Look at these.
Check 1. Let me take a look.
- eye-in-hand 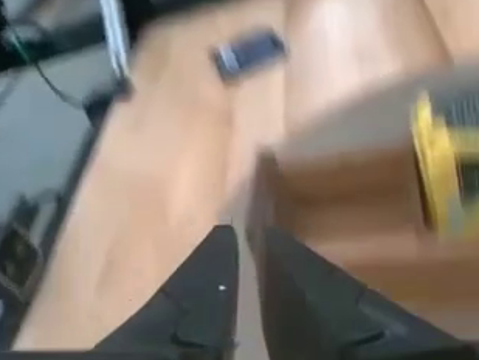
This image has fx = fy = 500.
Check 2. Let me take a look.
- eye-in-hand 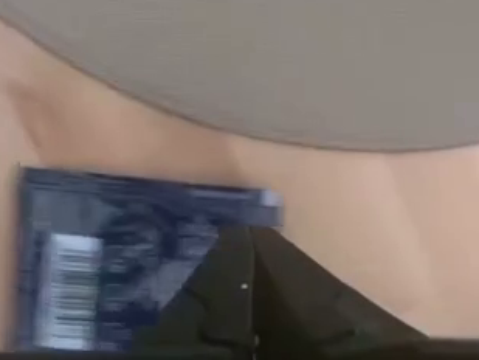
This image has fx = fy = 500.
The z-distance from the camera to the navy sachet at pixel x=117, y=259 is 14 centimetres.
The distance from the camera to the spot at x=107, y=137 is 14 centimetres.
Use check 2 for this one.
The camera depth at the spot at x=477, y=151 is 17 centimetres.
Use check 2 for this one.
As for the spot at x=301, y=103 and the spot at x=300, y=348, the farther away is the spot at x=301, y=103.
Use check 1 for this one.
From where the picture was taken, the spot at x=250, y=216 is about 27 centimetres away.
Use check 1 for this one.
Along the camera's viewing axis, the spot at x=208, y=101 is 49 centimetres out.
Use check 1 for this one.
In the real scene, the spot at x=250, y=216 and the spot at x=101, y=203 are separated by 21 centimetres, point to point.
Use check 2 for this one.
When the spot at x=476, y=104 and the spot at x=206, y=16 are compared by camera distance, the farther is the spot at x=476, y=104.
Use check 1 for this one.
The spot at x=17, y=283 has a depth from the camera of 36 centimetres.
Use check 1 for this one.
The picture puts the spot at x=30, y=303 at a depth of 37 centimetres.
